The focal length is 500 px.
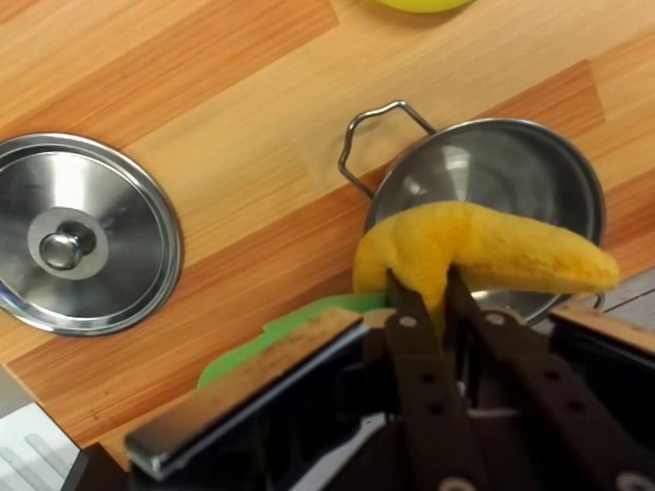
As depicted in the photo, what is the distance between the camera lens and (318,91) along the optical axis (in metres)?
0.213

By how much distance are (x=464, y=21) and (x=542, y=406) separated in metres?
0.169

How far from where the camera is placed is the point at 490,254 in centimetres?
15.4

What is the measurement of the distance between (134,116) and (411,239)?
135mm

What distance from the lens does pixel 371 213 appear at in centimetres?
21.1

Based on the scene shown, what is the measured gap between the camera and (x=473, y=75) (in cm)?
21.1

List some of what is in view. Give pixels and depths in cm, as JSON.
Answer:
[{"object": "pot", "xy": [515, 164], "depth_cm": 21.6}]

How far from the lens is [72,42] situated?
0.205 m

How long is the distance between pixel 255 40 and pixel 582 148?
0.151m

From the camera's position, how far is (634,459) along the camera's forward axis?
0.228ft

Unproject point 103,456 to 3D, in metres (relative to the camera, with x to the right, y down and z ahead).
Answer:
(-0.124, 0.117, 0.282)

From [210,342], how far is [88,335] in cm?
5.9

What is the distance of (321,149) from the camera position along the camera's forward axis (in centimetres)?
22.2

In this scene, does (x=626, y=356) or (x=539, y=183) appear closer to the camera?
(x=626, y=356)

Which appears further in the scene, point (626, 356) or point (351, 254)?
point (351, 254)

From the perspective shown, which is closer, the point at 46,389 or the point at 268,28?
the point at 268,28

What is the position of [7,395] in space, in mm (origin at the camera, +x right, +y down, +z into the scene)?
(-189, 89, 303)

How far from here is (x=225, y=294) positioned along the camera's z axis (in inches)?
9.84
